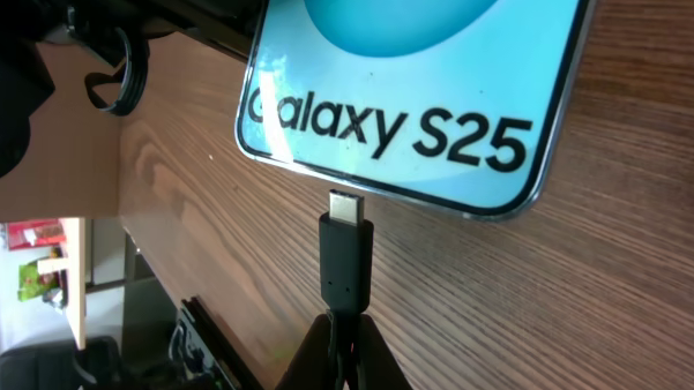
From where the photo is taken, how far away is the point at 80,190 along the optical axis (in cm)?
71.5

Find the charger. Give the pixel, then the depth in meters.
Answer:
(348,260), 0.090 meters

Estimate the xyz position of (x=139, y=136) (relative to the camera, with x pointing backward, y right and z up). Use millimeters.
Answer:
(-637, -356, 100)

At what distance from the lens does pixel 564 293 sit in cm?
18.0

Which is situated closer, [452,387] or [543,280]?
[543,280]

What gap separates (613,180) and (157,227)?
609 millimetres

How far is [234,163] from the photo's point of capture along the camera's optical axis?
1.319 ft

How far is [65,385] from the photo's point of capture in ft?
7.333

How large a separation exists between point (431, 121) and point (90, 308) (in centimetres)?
265.8

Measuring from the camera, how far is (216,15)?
0.097 m

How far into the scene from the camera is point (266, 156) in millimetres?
87

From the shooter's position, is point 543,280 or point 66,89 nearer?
point 543,280

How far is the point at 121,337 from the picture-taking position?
2.348 meters

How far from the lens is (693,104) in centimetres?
14.3

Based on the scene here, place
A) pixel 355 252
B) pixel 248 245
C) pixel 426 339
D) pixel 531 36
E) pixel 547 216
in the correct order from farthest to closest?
pixel 248 245 > pixel 426 339 > pixel 547 216 > pixel 355 252 > pixel 531 36

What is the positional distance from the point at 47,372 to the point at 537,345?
287.2 centimetres

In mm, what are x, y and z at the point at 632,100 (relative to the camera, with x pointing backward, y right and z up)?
(-156, 119, 39)

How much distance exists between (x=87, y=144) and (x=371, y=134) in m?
0.799
